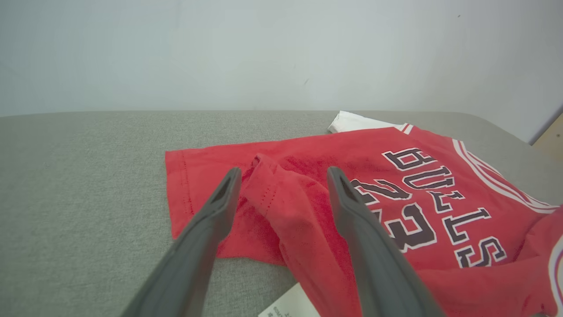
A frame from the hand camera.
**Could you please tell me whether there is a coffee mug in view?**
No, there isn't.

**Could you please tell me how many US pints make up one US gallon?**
There are eight US pints in one US gallon.

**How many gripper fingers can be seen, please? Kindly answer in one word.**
Two

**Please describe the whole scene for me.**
A red garment with BULLS and the number 23 in dark, white-edged characters lies loosely spread on a grey surface. A pale wall is behind it, and two dark gripper fingers reach up from the bottom of the view.

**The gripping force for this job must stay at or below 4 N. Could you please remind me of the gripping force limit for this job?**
4 N

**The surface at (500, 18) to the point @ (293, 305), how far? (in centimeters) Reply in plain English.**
The distance of the surface at (500, 18) from the point @ (293, 305) is about 89.4 centimeters.

